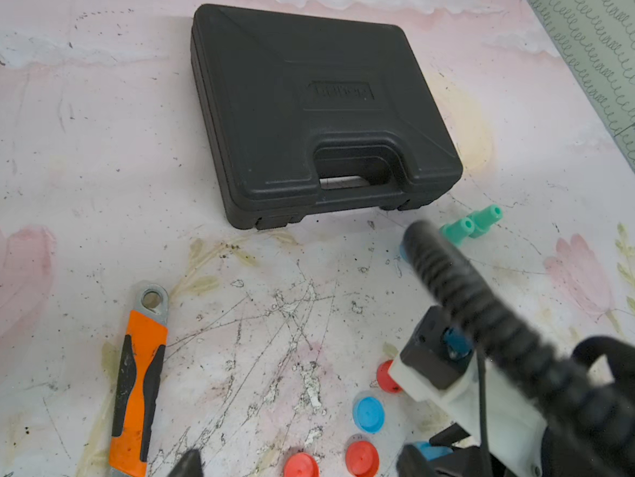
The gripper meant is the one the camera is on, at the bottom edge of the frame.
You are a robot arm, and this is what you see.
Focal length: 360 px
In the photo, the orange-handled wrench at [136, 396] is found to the left of the gripper.
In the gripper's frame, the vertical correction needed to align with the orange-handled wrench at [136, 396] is 0.10 metres down.
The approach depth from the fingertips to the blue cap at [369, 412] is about 0.16 metres.
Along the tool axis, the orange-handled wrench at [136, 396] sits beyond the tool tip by 0.12 metres.
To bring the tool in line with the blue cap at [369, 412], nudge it right.
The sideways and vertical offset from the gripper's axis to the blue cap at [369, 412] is 0.06 metres right and 0.16 metres down.
